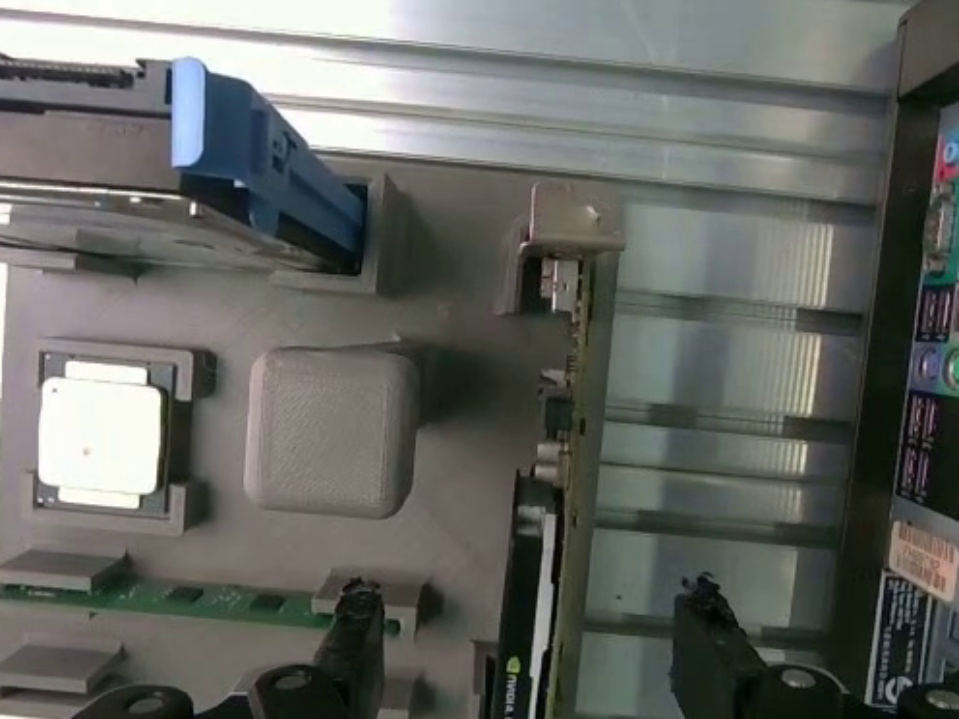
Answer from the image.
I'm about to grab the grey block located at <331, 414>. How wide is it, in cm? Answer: 2.9
